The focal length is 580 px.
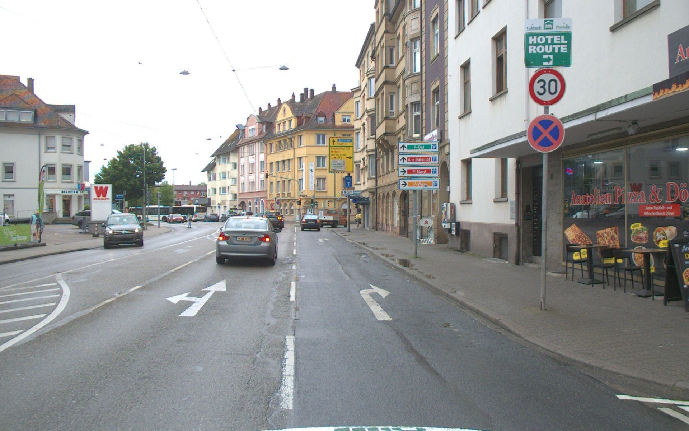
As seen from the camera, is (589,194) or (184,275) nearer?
(589,194)

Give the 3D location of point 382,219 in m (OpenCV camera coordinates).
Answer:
(2.53, 0.58, 45.69)

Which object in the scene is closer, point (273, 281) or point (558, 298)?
point (558, 298)

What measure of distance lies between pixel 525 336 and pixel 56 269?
44.2 feet

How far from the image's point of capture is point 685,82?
25.2 feet

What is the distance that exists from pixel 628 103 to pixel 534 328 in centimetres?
373

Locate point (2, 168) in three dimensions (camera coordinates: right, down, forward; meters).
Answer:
(-41.05, -4.89, 68.48)

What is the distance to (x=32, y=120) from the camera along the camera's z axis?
230 feet

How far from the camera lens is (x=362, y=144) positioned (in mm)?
59272

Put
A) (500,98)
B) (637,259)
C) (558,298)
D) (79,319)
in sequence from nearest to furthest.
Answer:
(79,319) < (558,298) < (637,259) < (500,98)

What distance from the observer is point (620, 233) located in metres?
11.8

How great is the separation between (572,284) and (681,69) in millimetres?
4980

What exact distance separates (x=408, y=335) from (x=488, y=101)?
45.1 feet

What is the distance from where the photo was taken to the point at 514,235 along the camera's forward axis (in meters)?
17.7

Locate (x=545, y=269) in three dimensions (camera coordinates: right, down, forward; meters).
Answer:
(4.92, 1.38, 14.58)

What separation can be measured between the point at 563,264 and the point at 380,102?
93.1 ft

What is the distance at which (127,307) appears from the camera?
30.0 feet

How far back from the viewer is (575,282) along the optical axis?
1201cm

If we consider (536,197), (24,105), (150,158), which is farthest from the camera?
(150,158)

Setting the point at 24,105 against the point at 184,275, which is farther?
the point at 24,105

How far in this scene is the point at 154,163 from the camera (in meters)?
78.8

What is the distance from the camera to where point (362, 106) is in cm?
5901

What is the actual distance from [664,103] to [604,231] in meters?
4.20
